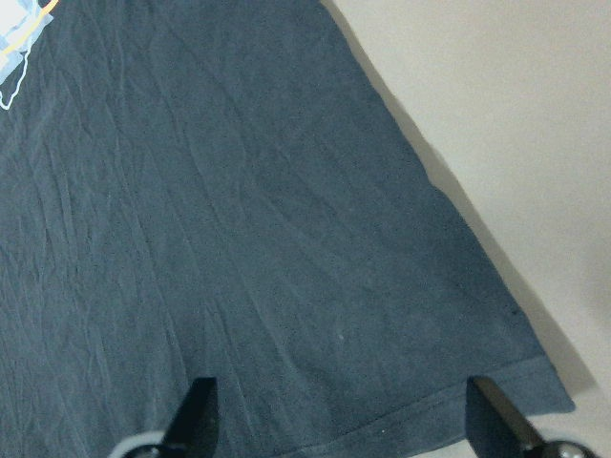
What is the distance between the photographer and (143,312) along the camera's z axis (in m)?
0.31

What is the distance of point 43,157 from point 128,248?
14.6 centimetres

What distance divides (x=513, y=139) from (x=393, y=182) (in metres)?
0.06

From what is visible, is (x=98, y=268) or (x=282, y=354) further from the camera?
(x=98, y=268)

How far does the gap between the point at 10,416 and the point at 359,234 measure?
35.8cm

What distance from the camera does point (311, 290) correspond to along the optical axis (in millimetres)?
242

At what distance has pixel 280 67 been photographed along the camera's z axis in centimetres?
26.0

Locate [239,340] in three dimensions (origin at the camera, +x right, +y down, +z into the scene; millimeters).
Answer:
(-41, 68, 266)

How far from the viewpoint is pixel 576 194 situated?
0.19 metres

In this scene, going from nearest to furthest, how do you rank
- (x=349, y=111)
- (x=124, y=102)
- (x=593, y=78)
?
(x=593, y=78)
(x=349, y=111)
(x=124, y=102)

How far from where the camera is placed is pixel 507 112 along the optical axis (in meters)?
0.20

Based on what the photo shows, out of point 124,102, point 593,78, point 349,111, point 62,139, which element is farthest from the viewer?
point 62,139

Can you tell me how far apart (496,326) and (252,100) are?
7.22 inches

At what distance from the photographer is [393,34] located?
8.97 inches

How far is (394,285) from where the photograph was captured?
0.22m

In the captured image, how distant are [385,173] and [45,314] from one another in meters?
0.31

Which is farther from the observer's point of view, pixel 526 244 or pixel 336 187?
pixel 336 187

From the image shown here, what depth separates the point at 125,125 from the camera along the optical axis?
0.34 m

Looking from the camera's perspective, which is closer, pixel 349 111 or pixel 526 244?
pixel 526 244

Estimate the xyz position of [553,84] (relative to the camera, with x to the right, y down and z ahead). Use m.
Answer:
(0.106, -0.062, 0.190)

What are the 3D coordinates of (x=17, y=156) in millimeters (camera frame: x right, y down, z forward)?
(-274, -68, 417)

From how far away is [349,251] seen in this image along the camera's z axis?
0.760 ft
